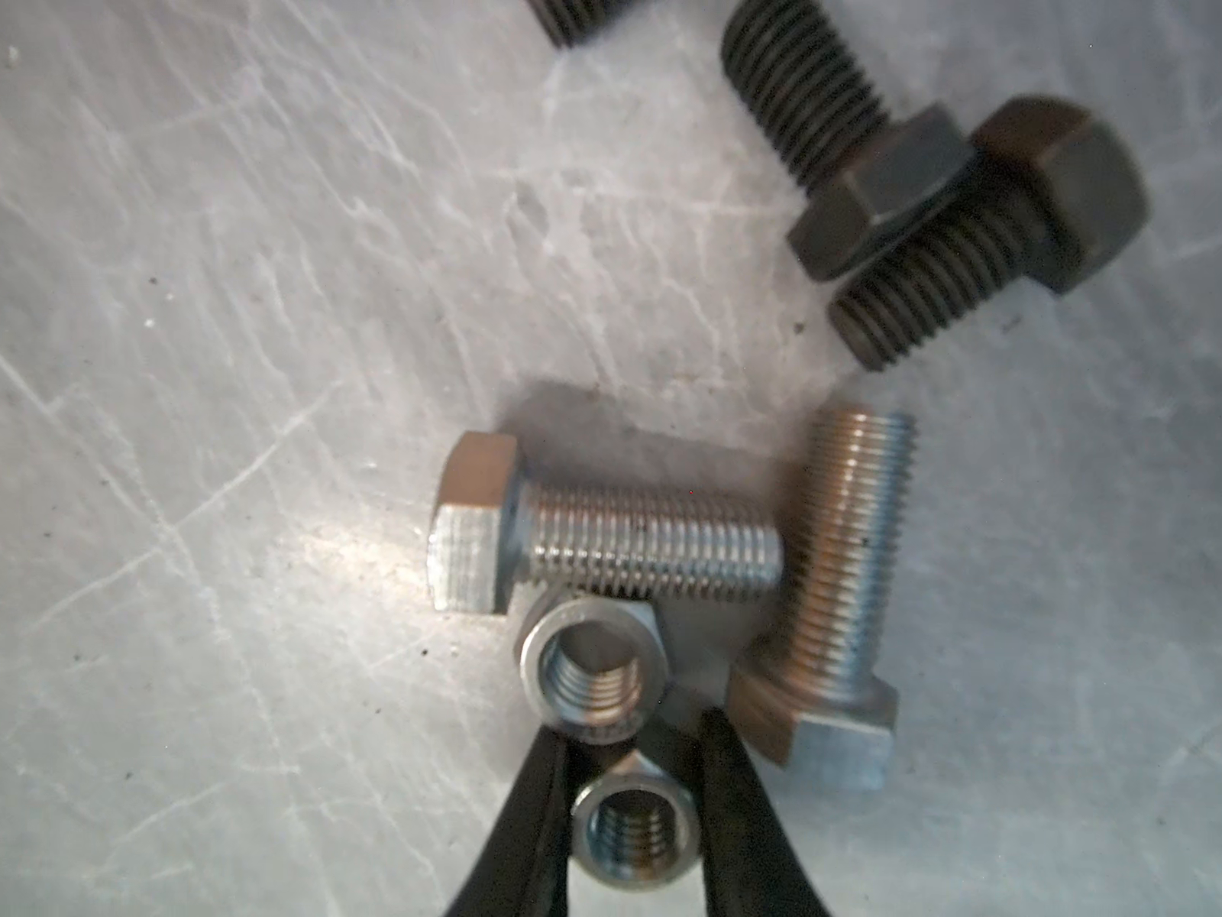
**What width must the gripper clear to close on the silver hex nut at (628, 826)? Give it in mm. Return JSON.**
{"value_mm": 22}

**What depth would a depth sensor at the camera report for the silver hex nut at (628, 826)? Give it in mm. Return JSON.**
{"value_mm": 91}

